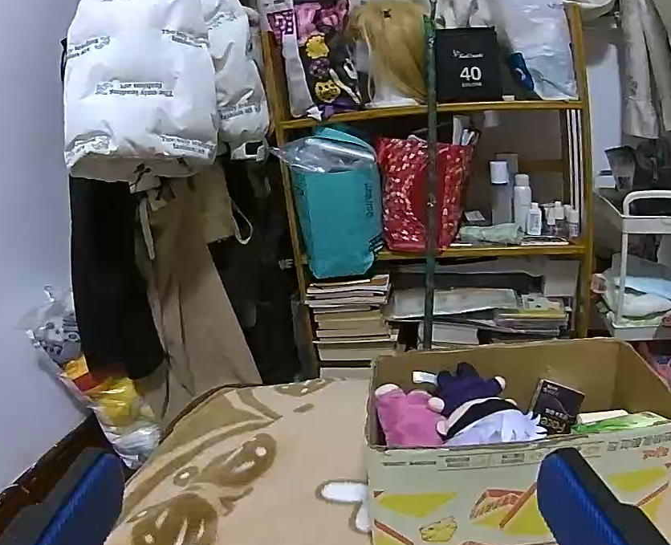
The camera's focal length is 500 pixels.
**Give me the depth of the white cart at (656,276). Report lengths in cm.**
93.9

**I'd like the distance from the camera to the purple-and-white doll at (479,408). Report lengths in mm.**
364

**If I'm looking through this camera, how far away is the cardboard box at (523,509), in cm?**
31.0

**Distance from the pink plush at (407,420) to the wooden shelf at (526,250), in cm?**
77.4

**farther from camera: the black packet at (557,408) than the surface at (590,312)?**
No

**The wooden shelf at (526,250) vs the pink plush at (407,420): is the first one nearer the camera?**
No

